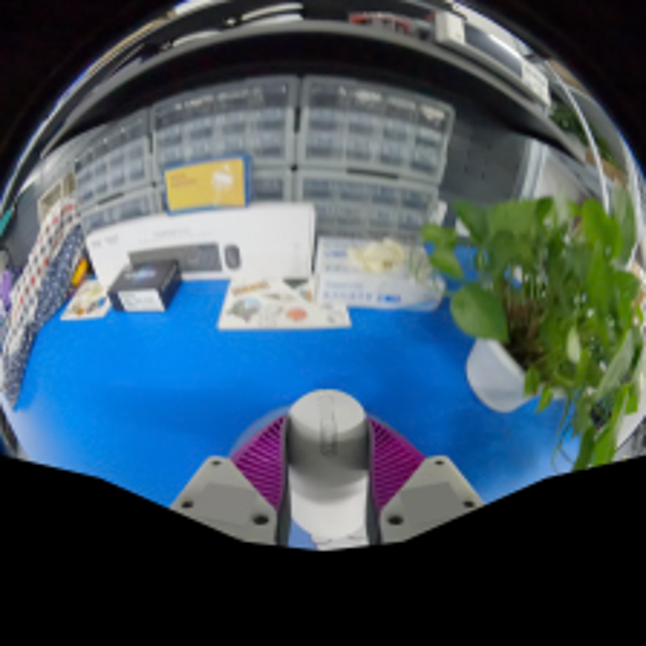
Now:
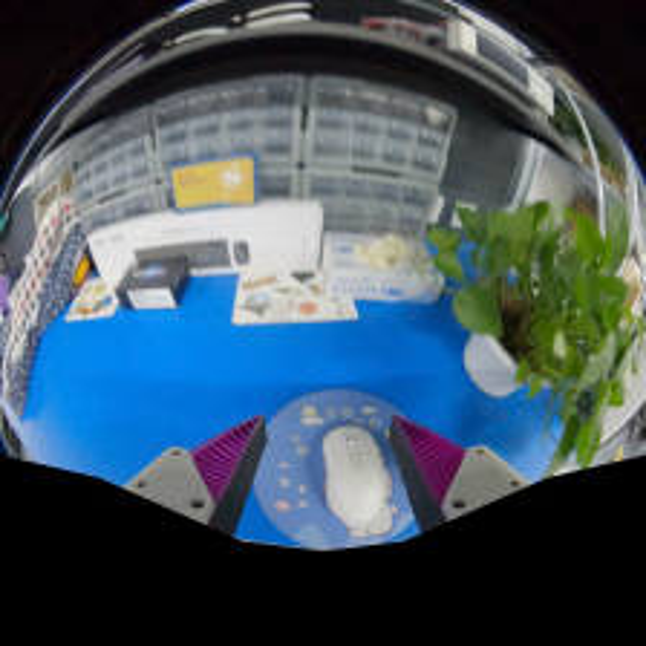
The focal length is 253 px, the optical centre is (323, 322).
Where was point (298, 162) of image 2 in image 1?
[291, 165]
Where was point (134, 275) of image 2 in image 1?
[126, 277]
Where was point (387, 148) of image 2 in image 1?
[383, 149]
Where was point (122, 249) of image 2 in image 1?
[117, 251]
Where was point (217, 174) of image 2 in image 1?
[209, 175]
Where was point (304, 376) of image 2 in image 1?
[288, 385]
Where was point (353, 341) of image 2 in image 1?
[344, 350]
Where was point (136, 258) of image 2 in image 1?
[130, 260]
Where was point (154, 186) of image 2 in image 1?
[150, 188]
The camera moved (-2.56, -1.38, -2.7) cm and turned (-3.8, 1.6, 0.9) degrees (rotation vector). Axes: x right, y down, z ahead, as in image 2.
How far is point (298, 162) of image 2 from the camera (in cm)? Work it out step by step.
In image 1: (291, 165)
Lens distortion: too large to triangulate
Depth ~ 38.2 cm
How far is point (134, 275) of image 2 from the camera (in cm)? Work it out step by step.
In image 1: (126, 277)
Lens distortion: too large to triangulate
Depth ~ 38.2 cm
